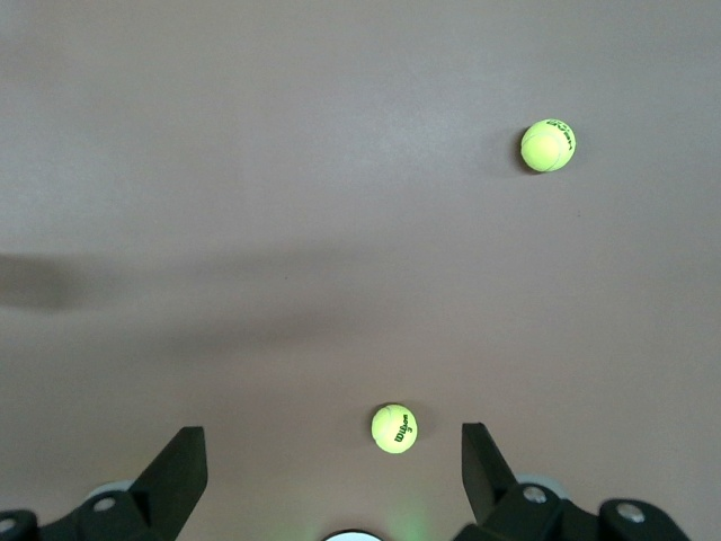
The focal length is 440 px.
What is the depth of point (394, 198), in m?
0.614
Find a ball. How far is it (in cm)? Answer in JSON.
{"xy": [549, 140], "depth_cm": 54.4}
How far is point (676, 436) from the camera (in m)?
0.696
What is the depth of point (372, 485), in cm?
70.9
